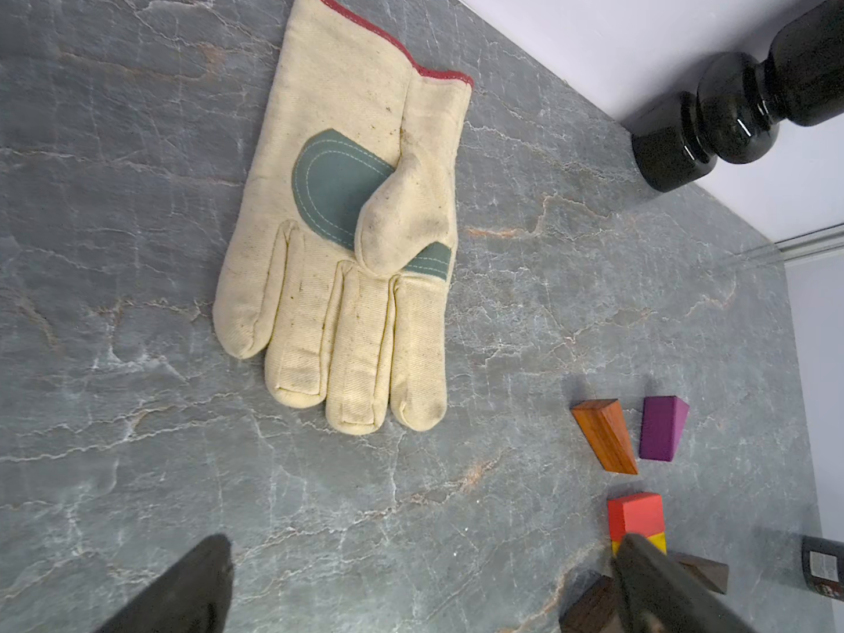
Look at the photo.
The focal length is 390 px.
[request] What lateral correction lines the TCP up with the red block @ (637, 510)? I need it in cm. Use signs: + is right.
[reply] +18.8
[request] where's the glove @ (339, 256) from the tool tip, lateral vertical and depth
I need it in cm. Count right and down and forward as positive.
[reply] (-4.4, -2.3, +16.0)
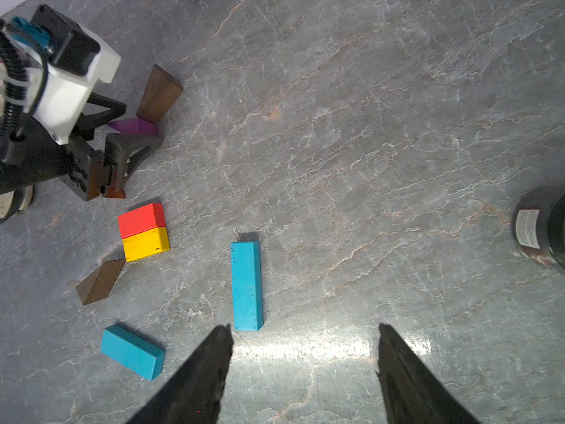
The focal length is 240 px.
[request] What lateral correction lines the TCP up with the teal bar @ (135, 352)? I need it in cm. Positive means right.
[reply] -20.8
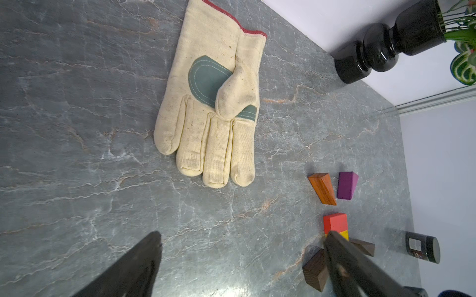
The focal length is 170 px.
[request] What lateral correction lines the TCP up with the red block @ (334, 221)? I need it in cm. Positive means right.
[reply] +18.5
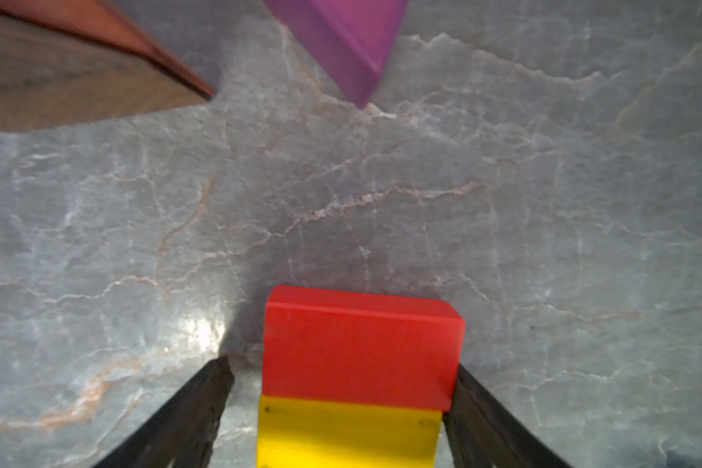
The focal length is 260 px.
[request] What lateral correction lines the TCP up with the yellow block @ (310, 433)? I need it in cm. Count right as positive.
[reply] -0.5
